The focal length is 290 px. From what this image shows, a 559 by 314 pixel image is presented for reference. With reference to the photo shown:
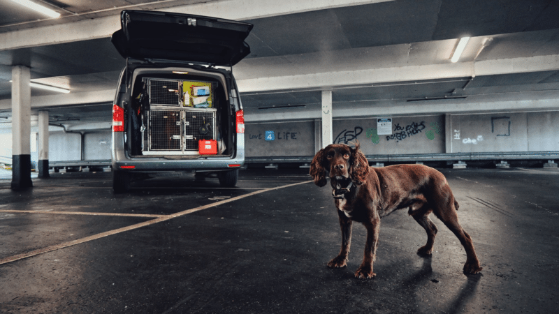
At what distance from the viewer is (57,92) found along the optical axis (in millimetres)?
15805

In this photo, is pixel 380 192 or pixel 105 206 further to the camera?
pixel 105 206

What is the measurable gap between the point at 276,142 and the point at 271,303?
79.7 ft

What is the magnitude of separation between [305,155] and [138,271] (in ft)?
75.9

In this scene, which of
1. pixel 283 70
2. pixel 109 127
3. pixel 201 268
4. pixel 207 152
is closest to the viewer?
pixel 201 268

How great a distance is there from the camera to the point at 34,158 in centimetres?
3064

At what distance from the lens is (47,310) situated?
4.76ft

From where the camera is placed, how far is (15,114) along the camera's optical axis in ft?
31.5

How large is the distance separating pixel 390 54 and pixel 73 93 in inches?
639

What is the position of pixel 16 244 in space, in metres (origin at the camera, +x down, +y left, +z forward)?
(0.77, 2.31, 2.58)

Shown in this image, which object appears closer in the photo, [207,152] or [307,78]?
[207,152]

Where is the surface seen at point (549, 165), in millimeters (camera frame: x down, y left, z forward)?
(502, -16864, 18359)

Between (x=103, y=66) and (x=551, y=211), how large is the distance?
12489 mm

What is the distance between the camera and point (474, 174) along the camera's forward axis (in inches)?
466

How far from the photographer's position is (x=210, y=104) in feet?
20.3

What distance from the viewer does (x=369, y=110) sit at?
70.9ft

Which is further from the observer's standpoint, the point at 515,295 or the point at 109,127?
the point at 109,127

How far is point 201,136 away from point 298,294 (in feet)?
16.2

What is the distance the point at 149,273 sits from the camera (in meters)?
1.92

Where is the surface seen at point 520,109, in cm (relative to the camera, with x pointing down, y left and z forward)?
(-328, -1673, 2044)

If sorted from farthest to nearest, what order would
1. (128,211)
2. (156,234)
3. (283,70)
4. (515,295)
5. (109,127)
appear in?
(109,127), (283,70), (128,211), (156,234), (515,295)

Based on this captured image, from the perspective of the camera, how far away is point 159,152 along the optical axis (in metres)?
5.77

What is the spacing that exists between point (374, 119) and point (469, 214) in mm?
20797
